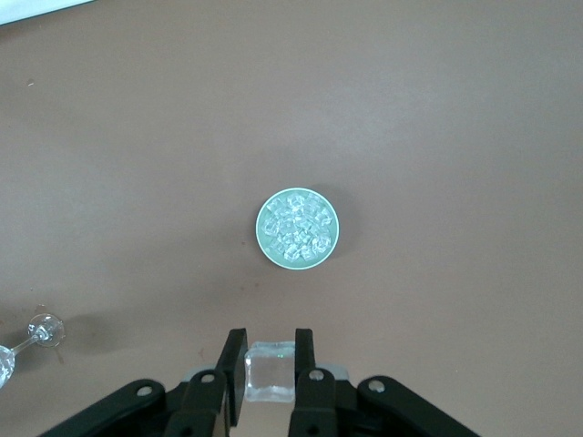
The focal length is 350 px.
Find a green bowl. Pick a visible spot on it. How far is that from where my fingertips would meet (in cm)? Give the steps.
Where the fingertips would meet: at (270, 348), depth ≈ 16.4 cm
Green bowl: at (263, 228), depth ≈ 58.9 cm
Ahead = object depth - fingertip depth = 58.9 - 16.4 = 42.5 cm
Right of the fingertips ≈ -3.9 cm
Down from the fingertips ≈ -4.6 cm
Distance = √(ahead² + right² + down²) = √(42.5² + (-3.9)² + (-4.6)²) = 42.9 cm
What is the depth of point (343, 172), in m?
0.607
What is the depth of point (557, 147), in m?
0.587
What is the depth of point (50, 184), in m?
0.630
